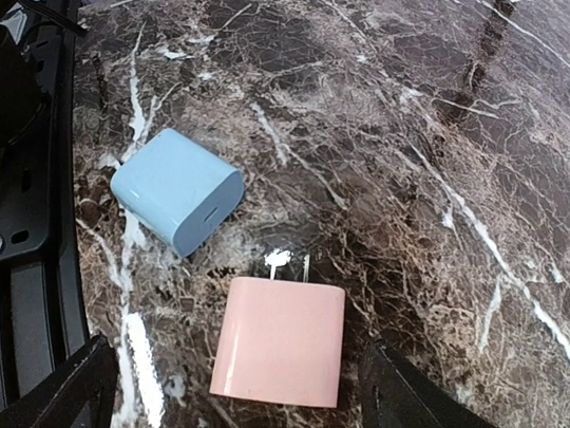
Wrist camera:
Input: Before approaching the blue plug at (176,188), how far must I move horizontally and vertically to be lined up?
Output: left 0.025 metres, up 0.021 metres
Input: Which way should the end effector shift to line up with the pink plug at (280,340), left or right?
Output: right
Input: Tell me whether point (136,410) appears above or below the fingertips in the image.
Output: below
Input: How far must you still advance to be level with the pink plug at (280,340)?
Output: 0.012 metres
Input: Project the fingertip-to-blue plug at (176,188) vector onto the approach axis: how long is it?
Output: 0.065 metres
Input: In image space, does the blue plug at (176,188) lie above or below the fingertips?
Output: above
